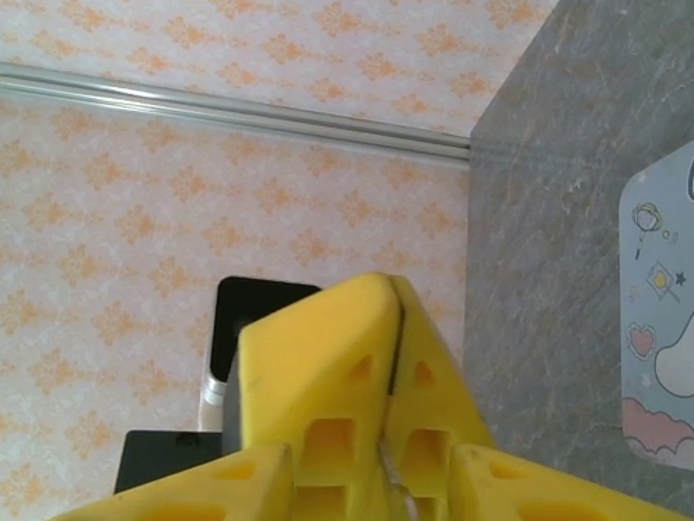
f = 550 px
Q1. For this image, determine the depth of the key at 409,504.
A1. 0.095 m from the camera.

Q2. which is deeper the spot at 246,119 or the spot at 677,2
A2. The spot at 246,119, by depth.

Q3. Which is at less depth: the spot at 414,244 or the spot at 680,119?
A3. The nearer one is the spot at 680,119.

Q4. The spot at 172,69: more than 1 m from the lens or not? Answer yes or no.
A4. no

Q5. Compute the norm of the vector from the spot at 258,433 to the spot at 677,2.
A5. Looks like 0.406 m.

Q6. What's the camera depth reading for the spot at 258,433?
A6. Somewhere near 0.094 m.

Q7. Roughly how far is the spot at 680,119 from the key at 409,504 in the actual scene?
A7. Just about 0.340 m.

